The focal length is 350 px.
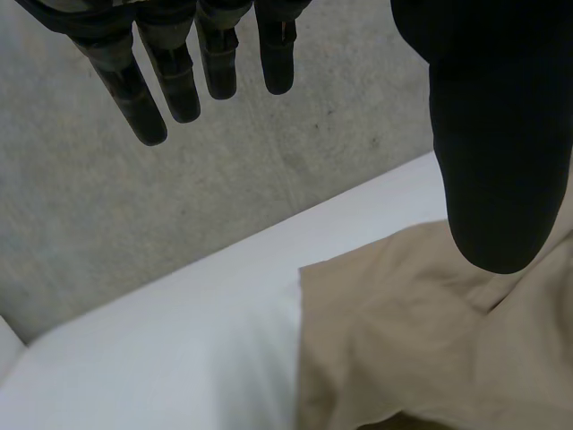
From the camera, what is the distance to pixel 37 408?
0.461 m

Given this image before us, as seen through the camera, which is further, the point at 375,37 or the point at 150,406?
the point at 375,37

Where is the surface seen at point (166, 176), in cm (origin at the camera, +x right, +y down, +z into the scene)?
(-22.4, -7.6, 64.9)

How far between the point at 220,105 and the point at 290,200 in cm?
23.1

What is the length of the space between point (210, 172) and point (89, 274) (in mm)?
295

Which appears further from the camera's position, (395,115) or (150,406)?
(395,115)

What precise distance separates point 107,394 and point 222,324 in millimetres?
167

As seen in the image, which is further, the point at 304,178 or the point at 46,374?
the point at 304,178

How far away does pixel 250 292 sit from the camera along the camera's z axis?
55.3cm

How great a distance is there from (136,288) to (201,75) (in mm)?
416

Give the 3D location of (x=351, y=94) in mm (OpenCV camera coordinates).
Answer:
(131, -252, 716)

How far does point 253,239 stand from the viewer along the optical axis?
27.62 inches

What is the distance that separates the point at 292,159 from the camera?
71.2 cm

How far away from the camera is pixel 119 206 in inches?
25.10

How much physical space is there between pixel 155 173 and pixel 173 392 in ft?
1.249

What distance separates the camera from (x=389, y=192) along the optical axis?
712 mm

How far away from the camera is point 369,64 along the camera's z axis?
0.712 m

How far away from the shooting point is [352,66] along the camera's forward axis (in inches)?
27.67

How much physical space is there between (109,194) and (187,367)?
1.148 ft

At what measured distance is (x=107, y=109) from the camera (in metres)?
0.595

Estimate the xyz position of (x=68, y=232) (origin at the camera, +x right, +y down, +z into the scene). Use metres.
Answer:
(-0.391, 0.026, 0.623)
